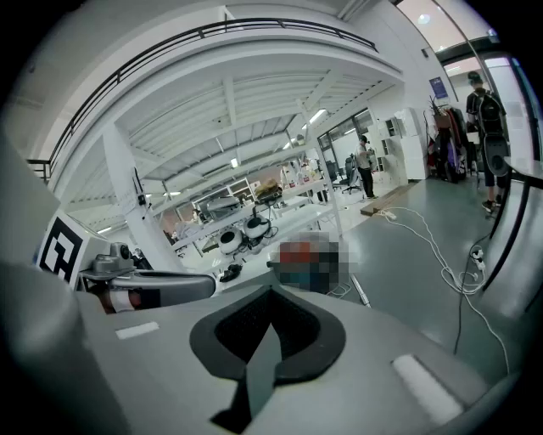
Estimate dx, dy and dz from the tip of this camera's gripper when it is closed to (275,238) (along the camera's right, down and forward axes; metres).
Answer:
(0.038, 0.142, 1.263)

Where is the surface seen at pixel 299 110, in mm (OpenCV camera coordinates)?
(291, -1196, 1136)

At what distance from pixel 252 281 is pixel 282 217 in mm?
981

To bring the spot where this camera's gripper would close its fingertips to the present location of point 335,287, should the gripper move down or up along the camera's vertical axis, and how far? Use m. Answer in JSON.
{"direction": "down", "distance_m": 0.472}

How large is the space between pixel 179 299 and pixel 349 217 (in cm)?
296.9

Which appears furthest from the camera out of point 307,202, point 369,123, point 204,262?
point 369,123

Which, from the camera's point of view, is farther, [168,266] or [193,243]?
[193,243]

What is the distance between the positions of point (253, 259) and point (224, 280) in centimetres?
55.5

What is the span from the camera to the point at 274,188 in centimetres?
126.0

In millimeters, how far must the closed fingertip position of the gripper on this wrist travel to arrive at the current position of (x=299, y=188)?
1326

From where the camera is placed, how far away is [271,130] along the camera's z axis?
1506 mm

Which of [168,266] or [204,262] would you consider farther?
[204,262]

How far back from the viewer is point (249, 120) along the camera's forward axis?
3.515 ft

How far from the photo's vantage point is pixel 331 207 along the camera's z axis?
1.479m

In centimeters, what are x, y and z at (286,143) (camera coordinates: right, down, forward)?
(61.2, -340.3, 513.9)

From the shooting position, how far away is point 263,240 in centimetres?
132.7

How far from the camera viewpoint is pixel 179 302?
93 millimetres

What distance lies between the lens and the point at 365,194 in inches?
129.44

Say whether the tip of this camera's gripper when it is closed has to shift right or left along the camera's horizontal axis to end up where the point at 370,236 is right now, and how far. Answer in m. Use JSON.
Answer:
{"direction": "right", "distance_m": 1.106}

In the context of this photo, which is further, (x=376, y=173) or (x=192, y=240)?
(x=376, y=173)

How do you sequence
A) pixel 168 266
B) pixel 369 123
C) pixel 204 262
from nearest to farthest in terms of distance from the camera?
pixel 168 266
pixel 204 262
pixel 369 123

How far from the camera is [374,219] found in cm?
147.3

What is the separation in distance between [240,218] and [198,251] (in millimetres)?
1058

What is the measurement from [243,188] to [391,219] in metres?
5.472

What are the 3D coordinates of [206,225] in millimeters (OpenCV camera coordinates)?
(-745, 60, 1355)

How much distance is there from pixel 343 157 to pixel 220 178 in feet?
19.000

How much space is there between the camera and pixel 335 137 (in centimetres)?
486.6
